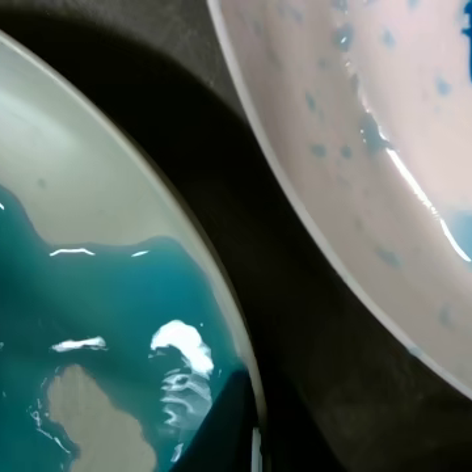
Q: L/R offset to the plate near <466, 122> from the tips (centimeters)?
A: right 3.2
